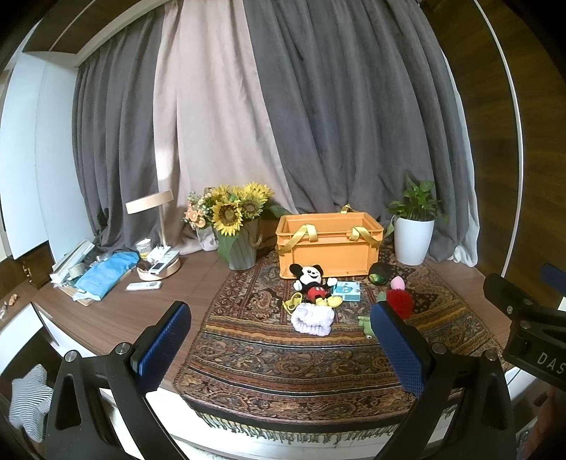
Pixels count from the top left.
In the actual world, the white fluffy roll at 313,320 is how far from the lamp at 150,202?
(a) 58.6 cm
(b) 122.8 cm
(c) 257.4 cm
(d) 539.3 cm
(a) 58.6 cm
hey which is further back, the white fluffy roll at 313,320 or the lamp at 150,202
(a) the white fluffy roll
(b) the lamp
(b) the lamp
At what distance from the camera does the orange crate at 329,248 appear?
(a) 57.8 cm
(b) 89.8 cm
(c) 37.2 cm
(a) 57.8 cm
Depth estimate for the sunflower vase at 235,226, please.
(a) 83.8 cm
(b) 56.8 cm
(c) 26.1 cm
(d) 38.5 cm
(b) 56.8 cm
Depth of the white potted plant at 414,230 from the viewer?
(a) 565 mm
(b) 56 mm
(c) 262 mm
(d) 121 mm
(a) 565 mm
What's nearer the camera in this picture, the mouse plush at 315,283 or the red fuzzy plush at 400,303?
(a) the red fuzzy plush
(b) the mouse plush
(a) the red fuzzy plush
